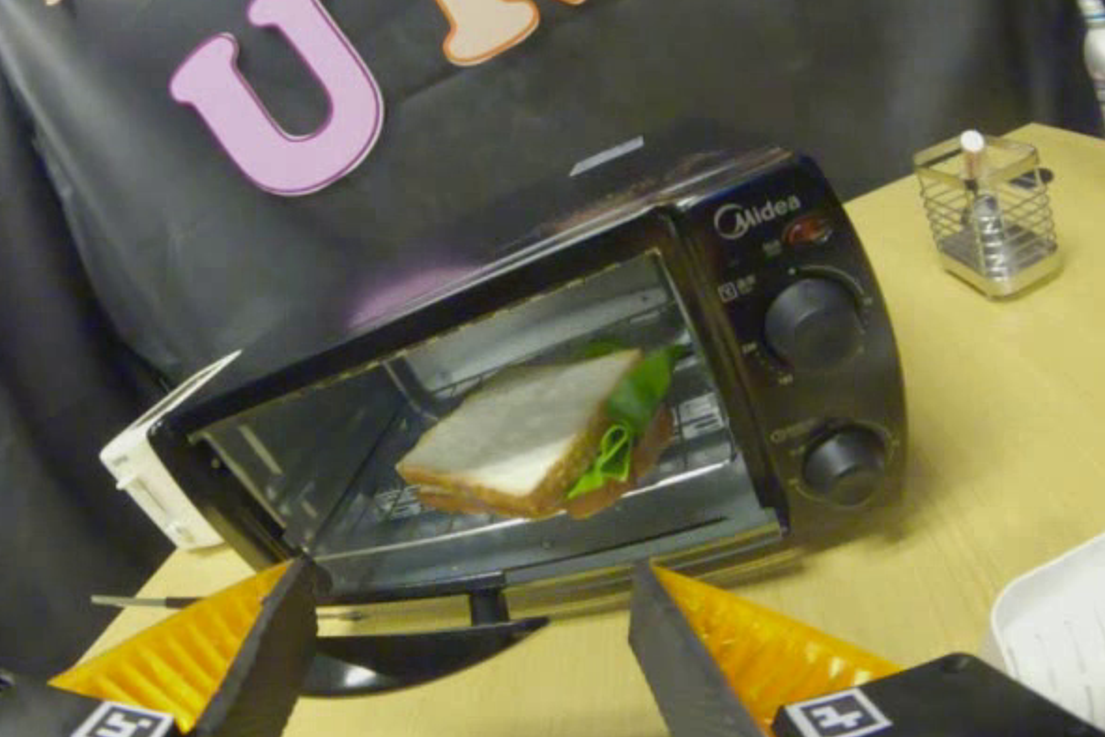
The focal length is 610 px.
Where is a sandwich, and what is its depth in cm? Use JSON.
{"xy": [552, 436], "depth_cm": 26.7}
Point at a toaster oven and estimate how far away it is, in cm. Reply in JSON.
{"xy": [685, 253], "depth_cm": 18.9}
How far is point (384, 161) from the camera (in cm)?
73.2
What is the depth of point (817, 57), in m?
0.539
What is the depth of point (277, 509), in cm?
30.2
